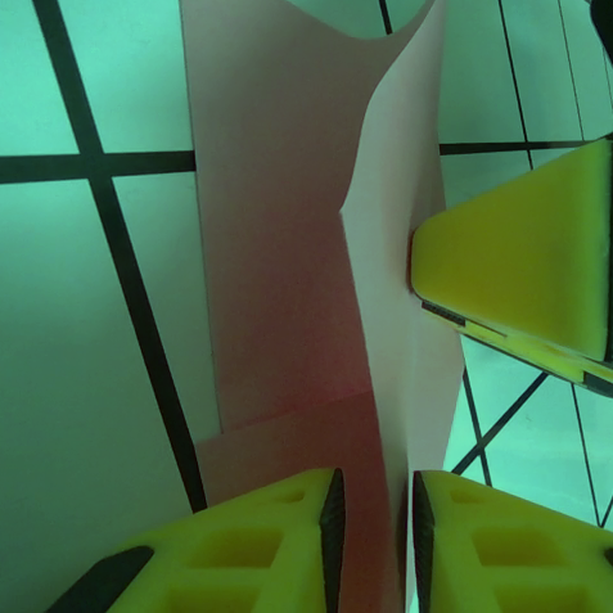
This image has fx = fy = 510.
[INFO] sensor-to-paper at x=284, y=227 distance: 4.4 in
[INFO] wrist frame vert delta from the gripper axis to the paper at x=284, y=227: up 1.5 in
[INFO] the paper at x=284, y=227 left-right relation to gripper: left
